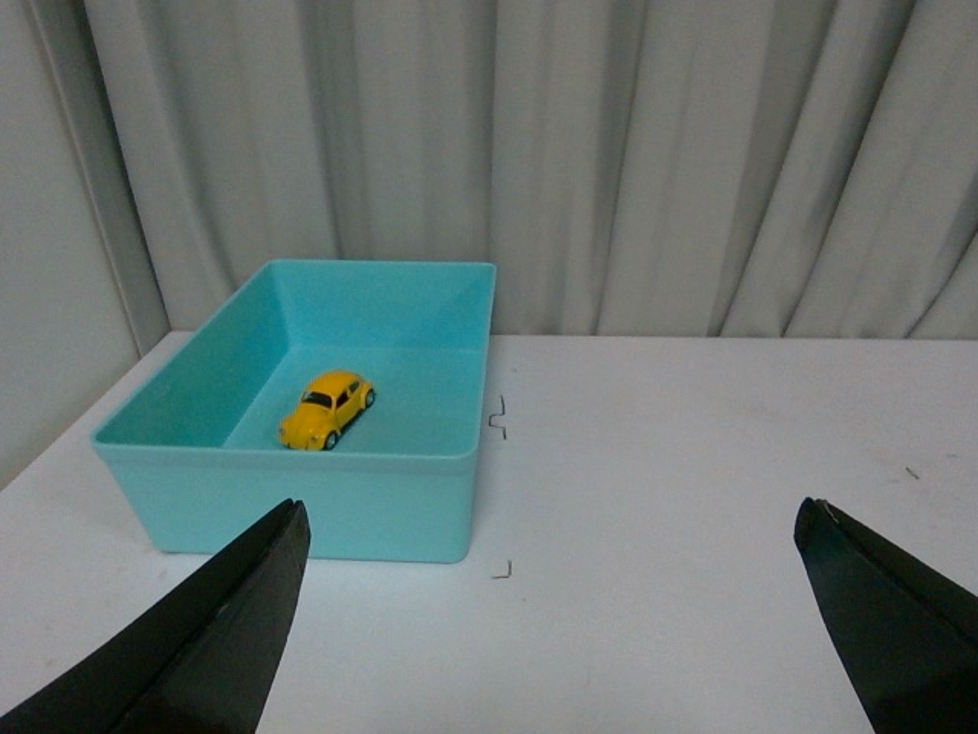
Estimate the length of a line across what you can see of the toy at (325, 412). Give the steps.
True size ≈ 4.7 cm
Endpoints: (302, 391), (344, 429)
Size in pixels = √((344 - 302)² + (429 - 391)²) = 57 px
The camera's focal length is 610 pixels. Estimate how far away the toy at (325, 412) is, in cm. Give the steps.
Distance = focal length × true size / size in pixels = 610 × 4.7 / 57 = 50.3 cm
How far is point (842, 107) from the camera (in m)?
0.518
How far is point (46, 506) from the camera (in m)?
0.459
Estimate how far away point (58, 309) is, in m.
0.543
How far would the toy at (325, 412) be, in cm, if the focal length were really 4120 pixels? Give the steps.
Distance = focal length × true size / size in pixels = 4120 × 4.7 / 57 = 339.7 cm
